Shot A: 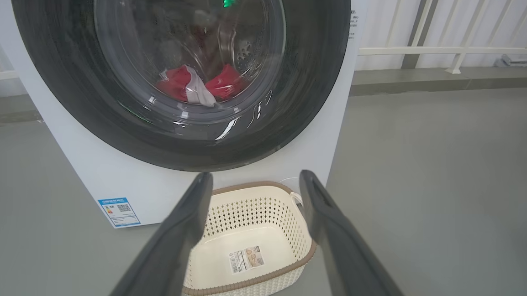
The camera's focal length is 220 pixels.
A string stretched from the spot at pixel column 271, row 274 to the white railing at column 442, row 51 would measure one hundred fifty-two centimetres.
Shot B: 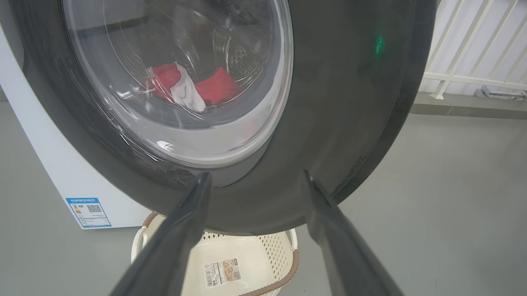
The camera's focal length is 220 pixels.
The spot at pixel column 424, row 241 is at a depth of sixty-four centimetres.
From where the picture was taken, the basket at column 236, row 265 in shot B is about fifty-two centimetres away.
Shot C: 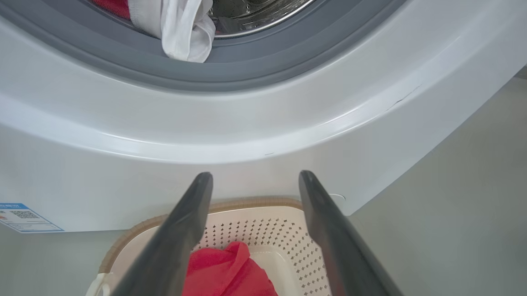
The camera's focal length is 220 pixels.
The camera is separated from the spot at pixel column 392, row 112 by twenty-one centimetres.
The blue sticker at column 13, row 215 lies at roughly twenty-nine centimetres from the camera.
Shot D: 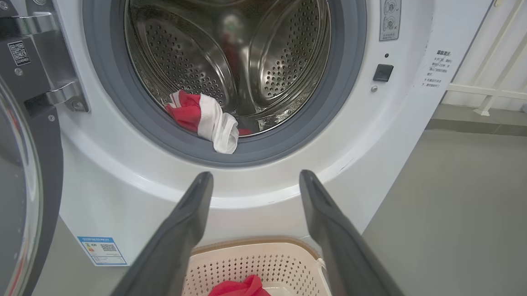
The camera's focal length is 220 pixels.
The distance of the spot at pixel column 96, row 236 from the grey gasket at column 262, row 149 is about thirty-five centimetres.
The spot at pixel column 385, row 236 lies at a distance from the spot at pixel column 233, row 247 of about forty-three centimetres.
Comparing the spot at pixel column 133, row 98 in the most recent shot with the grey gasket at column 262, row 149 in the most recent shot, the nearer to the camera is the spot at pixel column 133, row 98 in the most recent shot.
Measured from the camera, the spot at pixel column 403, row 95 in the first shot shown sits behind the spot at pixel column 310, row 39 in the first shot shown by eighty-six centimetres.
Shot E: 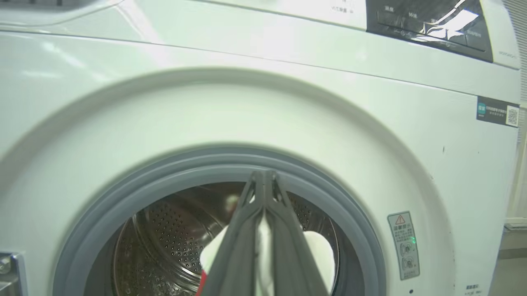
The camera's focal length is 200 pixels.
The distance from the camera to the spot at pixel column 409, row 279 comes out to eighteen centimetres.
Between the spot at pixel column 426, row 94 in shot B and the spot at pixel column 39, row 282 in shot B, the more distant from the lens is the spot at pixel column 426, row 94 in shot B.
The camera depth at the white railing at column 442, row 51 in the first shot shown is one hundred twenty-five centimetres.
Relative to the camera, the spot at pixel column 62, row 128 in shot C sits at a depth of nineteen centimetres.
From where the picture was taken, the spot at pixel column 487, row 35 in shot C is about sixteen centimetres away.
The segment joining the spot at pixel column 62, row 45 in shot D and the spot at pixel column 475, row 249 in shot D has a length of ninety-six centimetres.
